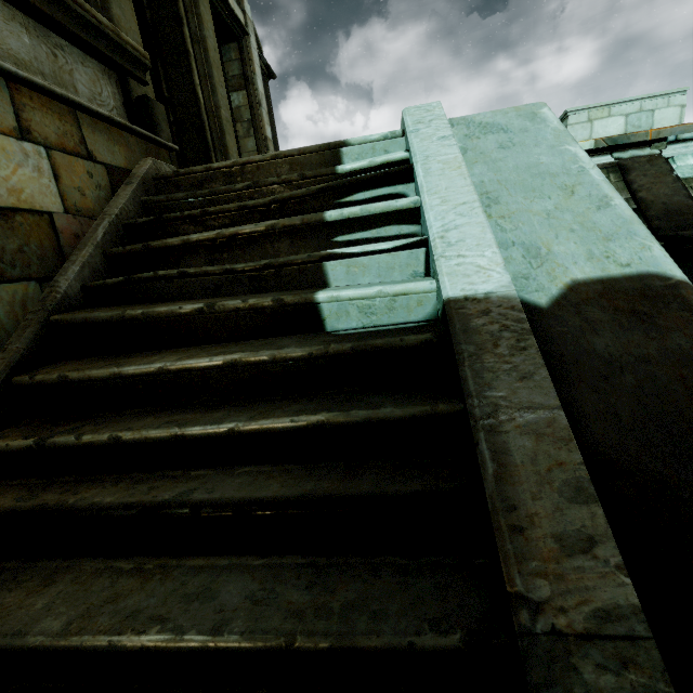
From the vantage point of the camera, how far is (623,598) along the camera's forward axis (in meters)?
0.92

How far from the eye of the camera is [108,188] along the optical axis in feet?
9.50

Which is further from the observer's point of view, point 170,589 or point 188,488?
point 188,488

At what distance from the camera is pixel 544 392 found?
4.23 feet

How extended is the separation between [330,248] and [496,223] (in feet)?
3.47

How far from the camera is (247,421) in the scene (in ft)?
5.04

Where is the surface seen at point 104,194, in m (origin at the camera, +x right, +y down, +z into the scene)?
(-1.99, -1.25, 2.84)

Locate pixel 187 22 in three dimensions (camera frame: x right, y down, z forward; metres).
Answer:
(-2.41, -4.92, 5.25)

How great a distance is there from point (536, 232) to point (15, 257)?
3105mm

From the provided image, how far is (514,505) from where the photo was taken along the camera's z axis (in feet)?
3.59

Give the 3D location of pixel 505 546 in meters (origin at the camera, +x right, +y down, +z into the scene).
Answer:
(0.48, 0.60, 1.04)

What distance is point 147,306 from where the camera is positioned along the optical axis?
2.14 meters

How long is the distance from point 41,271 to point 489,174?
3048 millimetres

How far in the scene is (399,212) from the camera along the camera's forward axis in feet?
7.57

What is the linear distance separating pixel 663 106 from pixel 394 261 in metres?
10.2

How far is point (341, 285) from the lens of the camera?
2.17 metres

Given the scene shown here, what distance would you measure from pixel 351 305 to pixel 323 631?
1.42m

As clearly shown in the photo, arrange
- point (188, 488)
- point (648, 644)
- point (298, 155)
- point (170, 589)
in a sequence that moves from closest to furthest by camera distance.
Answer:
point (648, 644), point (170, 589), point (188, 488), point (298, 155)

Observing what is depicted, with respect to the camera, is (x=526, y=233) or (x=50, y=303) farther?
(x=50, y=303)

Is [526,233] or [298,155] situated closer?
[526,233]

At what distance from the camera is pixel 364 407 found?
1.50 metres

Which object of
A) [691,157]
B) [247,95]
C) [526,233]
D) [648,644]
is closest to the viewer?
[648,644]

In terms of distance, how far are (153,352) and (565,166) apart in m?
2.87
